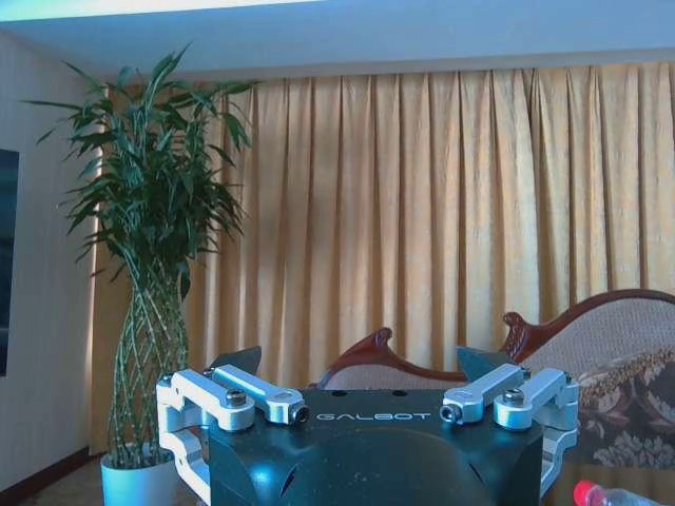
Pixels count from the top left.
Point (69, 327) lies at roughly 236.8 cm from the camera.
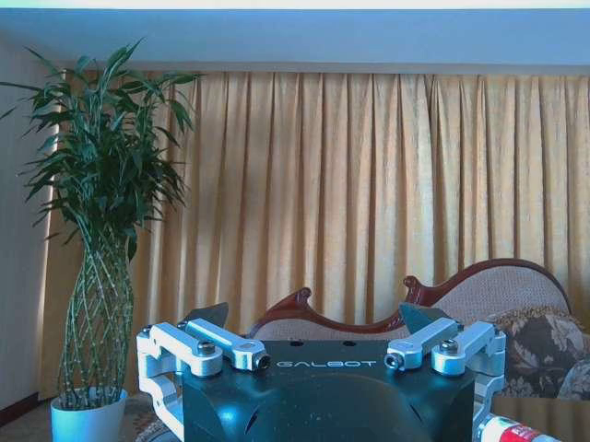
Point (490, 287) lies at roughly 182.3 cm from the camera.
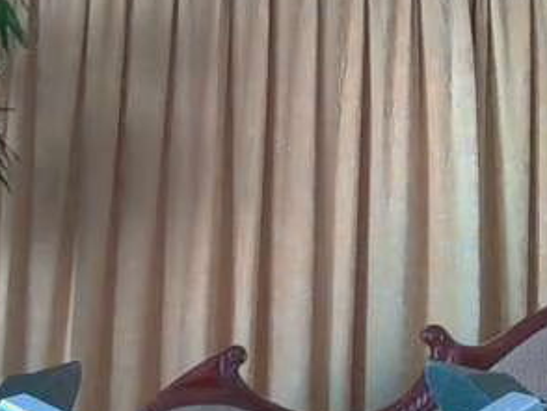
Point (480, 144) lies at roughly 267.1 cm from the camera.
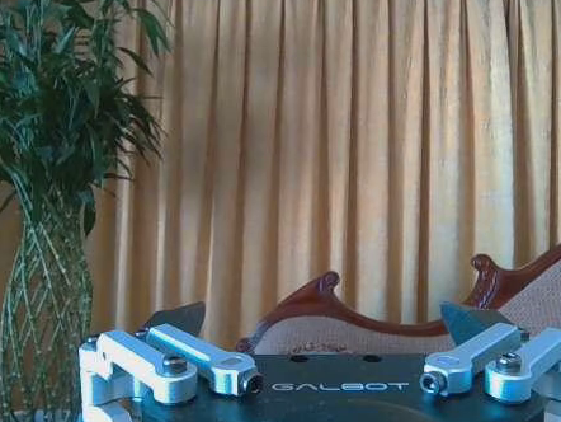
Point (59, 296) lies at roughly 183.0 cm from the camera.
